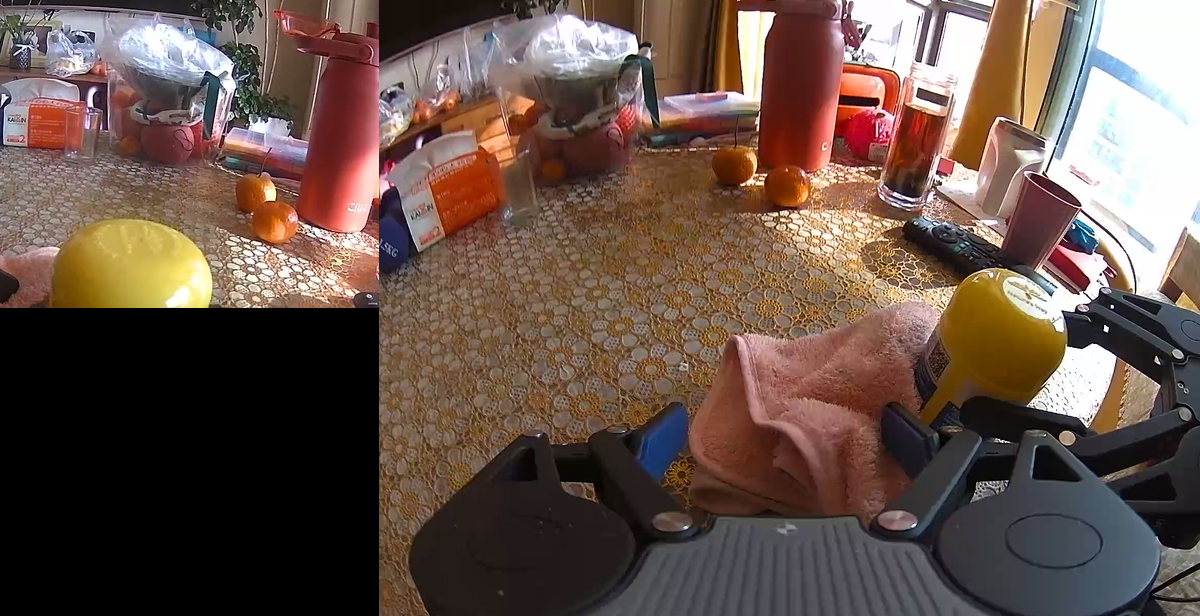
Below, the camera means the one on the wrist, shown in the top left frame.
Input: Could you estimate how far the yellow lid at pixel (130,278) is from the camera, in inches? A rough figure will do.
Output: 4
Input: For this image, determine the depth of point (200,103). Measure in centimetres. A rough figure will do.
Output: 60
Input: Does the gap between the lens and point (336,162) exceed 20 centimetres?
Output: Yes
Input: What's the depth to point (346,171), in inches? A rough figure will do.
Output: 18
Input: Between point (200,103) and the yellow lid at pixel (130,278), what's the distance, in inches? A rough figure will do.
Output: 20
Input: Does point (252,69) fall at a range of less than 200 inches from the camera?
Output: Yes
